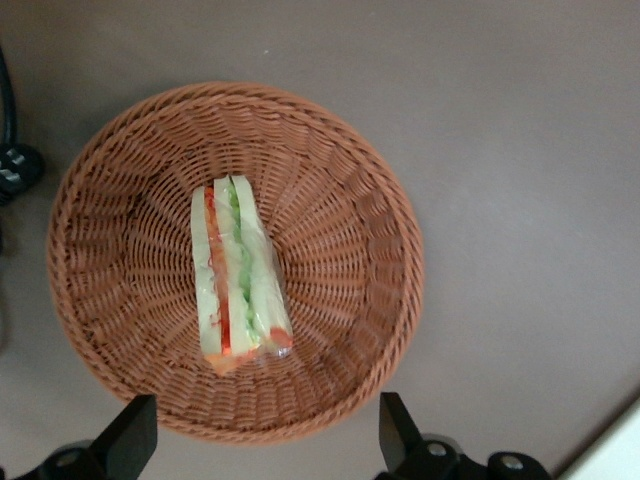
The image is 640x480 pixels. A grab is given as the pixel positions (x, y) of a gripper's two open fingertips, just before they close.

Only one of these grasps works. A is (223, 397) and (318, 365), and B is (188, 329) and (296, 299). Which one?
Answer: B

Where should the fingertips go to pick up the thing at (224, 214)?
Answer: [[192, 331], [280, 283]]

